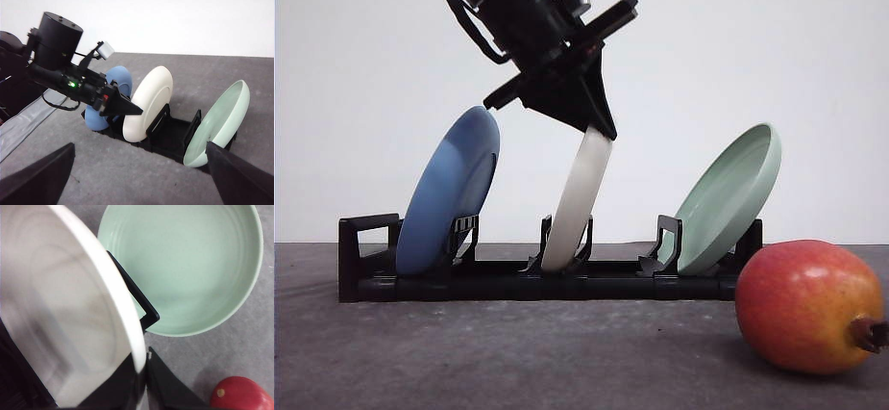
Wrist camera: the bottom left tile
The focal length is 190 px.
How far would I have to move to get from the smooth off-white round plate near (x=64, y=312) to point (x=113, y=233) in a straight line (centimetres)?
Close to 16cm.
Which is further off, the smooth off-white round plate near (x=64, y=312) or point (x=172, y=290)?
Point (x=172, y=290).
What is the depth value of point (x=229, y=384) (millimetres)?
Point (x=229, y=384) sits about 266mm away.
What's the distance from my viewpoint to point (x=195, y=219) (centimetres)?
About 23cm from the camera.
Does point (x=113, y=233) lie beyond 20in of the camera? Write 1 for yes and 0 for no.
0
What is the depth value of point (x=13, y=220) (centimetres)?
Its depth is about 14cm.
